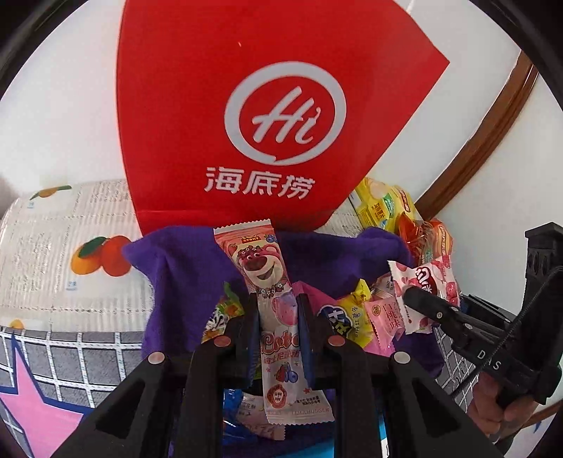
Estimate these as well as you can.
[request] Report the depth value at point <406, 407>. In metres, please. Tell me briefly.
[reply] Point <406, 407> lies at roughly 0.041 metres from the camera.
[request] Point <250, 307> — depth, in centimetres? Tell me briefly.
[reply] Relative to the camera, point <250, 307> sits at a depth of 10.0 centimetres.
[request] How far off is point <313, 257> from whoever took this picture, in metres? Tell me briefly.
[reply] The distance between the lens and point <313, 257> is 0.249 metres.
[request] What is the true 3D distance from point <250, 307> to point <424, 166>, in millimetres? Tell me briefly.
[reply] The segment joining point <250, 307> and point <424, 166> has a length of 546 millimetres.
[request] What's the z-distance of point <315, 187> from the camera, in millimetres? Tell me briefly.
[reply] Point <315, 187> has a depth from the camera of 197 millimetres.
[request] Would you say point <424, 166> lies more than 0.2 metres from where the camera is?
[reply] Yes
